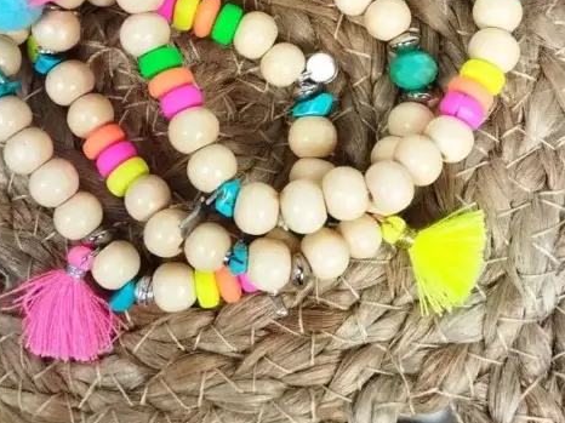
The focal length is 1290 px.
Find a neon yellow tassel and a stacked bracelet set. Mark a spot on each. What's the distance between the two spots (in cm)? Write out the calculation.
Neon yellow tassel: pixel (441, 256), depth ≈ 20.8 cm
Stacked bracelet set: pixel (195, 126), depth ≈ 21.6 cm
Gap across the image ≈ 4.5 cm
Depth gap = 21.6 - 20.8 = 0.8 cm
Total distance = sqrt(gap across the image^2 + depth gap^2) = sqrt(4.5^2 + 0.8^2) = 4.6 cm
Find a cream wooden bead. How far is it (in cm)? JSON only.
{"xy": [303, 206], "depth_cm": 21.2}
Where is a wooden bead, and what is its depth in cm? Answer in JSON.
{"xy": [389, 187], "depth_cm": 21.1}
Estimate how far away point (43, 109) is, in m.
0.232
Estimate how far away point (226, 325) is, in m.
0.216
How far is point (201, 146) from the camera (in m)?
0.218
